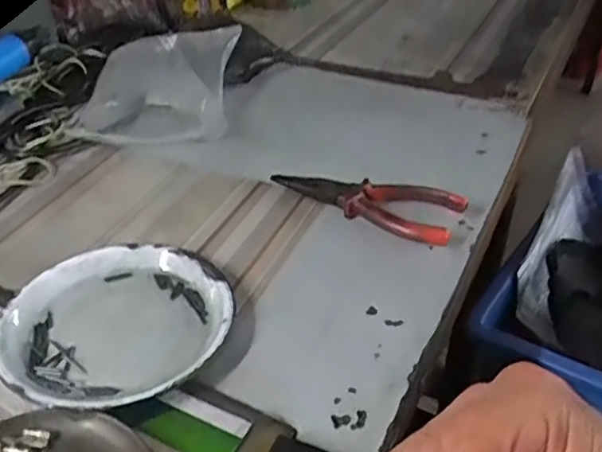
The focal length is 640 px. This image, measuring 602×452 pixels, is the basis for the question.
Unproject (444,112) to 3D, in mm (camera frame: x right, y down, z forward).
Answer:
(141, -112, 628)

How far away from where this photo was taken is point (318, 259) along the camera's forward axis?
432mm

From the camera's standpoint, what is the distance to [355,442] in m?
0.324

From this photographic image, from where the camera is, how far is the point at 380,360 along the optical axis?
1.200 ft

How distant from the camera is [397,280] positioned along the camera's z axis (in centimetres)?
41.6

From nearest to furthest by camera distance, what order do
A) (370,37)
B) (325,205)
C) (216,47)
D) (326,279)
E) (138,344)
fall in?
(138,344) → (326,279) → (325,205) → (216,47) → (370,37)

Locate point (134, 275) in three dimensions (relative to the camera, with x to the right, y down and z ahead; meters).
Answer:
(-0.111, 0.033, 0.426)

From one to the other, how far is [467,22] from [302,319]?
0.612 metres

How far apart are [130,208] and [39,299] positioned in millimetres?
114

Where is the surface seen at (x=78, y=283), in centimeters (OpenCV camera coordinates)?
(-14.5, 3.8, 41.6)

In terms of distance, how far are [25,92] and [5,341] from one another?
1.144 feet

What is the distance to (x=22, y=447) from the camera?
0.306m

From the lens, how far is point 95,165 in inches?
21.32

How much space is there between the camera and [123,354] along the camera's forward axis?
36.6 centimetres

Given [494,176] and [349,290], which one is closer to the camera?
[349,290]

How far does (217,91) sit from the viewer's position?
595 millimetres

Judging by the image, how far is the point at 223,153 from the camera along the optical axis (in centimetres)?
56.0

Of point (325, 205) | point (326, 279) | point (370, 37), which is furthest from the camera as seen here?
point (370, 37)

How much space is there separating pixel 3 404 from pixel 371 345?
0.205 metres

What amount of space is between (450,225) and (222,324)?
193mm

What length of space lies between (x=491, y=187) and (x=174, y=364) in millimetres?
361

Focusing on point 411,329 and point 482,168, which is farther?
point 482,168

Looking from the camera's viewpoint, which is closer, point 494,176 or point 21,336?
point 21,336
